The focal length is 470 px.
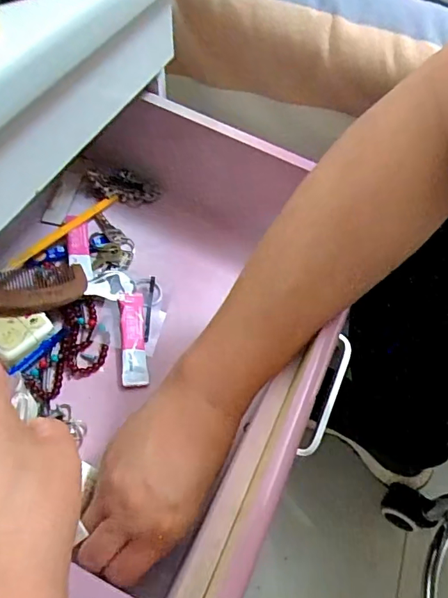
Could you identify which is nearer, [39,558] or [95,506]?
[39,558]

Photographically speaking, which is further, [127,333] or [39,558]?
[127,333]

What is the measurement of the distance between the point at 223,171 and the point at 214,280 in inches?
3.95

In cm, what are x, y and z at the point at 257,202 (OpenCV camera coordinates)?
(3.1, -9.0, 43.8)

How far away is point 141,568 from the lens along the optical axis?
0.271 meters

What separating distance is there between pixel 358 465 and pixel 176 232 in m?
0.440

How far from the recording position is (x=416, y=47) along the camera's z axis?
367 mm

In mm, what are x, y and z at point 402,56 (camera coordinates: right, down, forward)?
(141, -192, 371)

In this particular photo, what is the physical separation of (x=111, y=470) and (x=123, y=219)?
0.255 m

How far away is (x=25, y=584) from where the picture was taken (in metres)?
0.133

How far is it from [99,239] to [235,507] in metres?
0.280

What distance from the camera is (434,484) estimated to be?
1.952ft

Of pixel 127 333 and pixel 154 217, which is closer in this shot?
pixel 127 333

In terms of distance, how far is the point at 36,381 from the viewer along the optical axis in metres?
0.364

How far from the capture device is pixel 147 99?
1.356 ft

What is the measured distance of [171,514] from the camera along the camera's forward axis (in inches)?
10.64

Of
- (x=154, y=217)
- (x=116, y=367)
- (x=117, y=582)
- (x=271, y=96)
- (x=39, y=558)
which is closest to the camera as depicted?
(x=39, y=558)

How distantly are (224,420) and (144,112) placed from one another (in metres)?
0.285

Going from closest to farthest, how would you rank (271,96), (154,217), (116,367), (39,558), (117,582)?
(39,558) < (117,582) < (116,367) < (271,96) < (154,217)

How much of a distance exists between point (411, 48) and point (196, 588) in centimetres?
39.9

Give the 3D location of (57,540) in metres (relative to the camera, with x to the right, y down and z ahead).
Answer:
(-0.053, 0.077, 0.149)

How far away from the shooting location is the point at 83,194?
1.520ft

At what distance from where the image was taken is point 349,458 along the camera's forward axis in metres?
0.676
